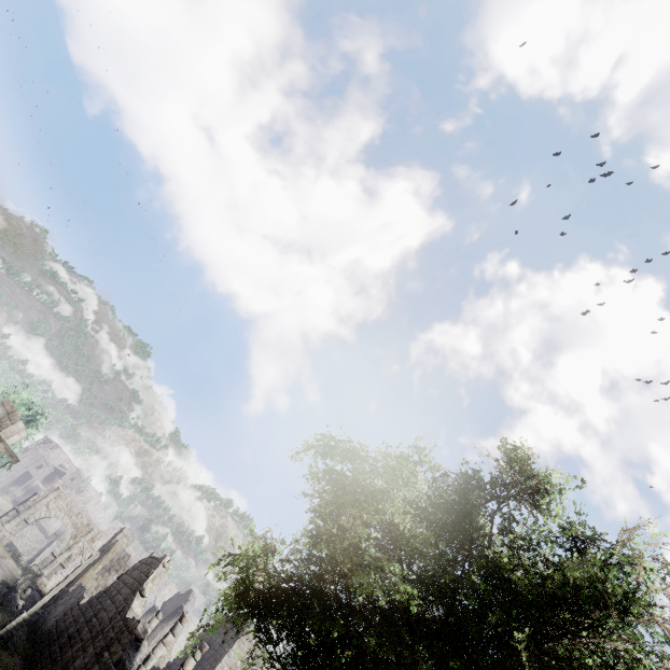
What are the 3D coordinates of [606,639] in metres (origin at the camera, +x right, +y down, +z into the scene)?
(4.64, 5.20, 5.87)

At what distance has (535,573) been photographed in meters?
7.38

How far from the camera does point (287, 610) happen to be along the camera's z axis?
6657 millimetres

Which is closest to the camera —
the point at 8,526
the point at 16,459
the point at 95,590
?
the point at 16,459

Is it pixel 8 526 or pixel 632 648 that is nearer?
pixel 632 648

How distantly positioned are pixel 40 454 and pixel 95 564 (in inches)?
2034

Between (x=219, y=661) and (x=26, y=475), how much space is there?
215 feet

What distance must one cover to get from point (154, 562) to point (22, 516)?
82.1 ft

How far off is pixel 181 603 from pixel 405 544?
129ft

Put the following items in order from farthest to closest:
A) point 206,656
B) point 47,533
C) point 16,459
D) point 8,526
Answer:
point 47,533, point 8,526, point 206,656, point 16,459

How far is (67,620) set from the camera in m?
20.0

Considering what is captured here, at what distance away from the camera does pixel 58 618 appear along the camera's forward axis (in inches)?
837

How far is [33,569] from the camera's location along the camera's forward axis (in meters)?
32.6

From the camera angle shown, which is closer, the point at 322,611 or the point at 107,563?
the point at 322,611

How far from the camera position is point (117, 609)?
17197 mm

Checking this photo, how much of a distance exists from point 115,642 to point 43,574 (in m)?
27.7

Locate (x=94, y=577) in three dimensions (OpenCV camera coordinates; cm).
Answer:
(-1973, 2003, 2823)

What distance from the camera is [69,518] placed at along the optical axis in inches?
1405

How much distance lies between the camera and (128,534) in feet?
101

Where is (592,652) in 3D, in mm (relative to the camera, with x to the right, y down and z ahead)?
(4465, 5494, 5946)

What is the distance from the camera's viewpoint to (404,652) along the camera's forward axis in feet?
19.9

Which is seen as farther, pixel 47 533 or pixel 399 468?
pixel 47 533

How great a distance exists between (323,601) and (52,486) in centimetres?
4323
